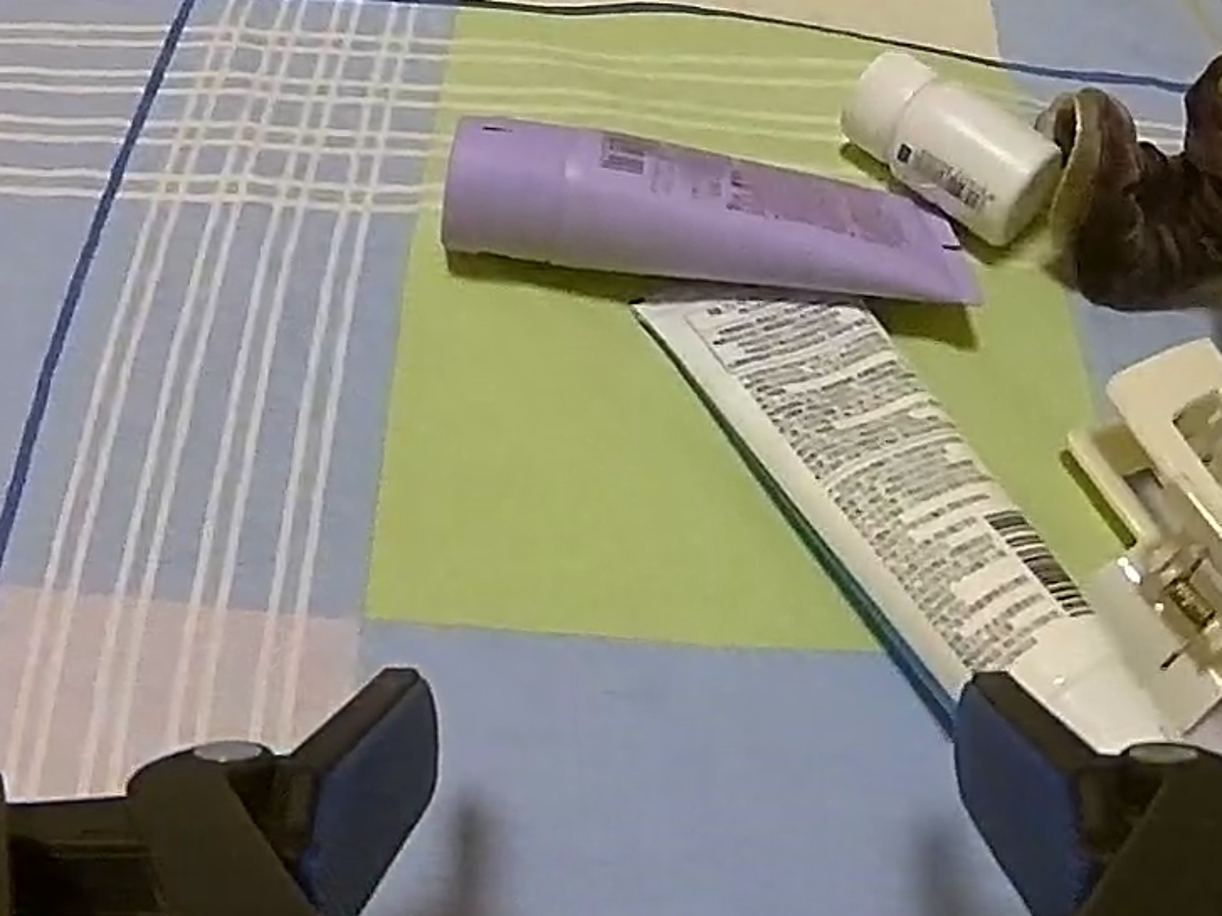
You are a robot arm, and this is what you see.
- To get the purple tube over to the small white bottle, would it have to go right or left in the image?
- right
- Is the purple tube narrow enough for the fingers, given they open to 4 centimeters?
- yes
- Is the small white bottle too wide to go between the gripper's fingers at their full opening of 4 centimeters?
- no
